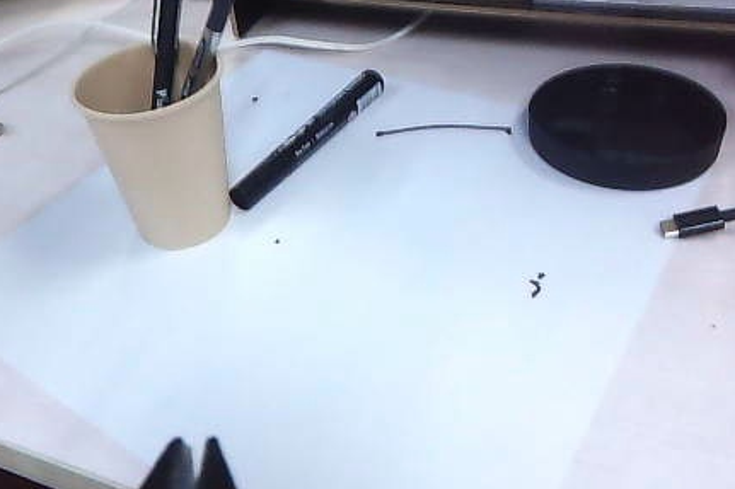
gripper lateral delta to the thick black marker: right by 21 millimetres
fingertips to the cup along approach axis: 250 millimetres
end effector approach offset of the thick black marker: 331 millimetres
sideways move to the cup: left by 51 millimetres
